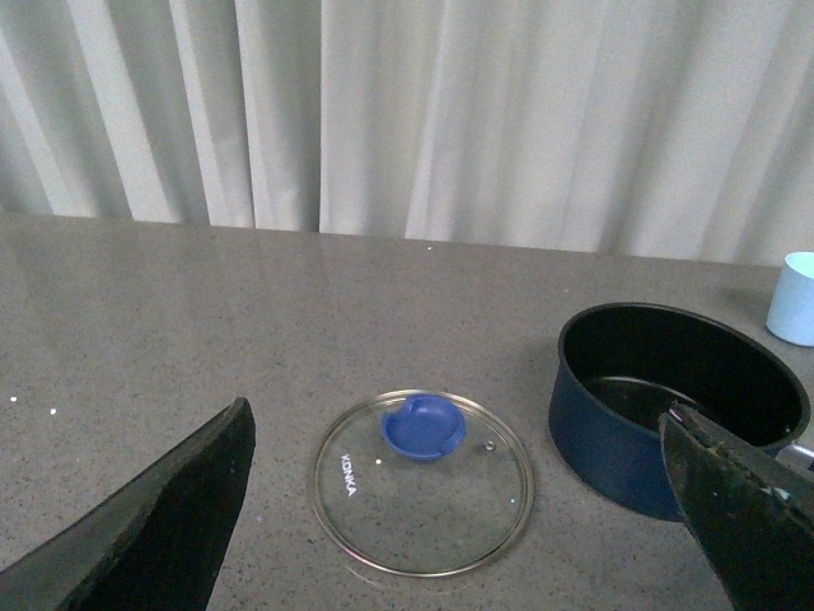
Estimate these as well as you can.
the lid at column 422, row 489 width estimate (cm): 16.4
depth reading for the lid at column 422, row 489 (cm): 37.5
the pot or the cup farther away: cup
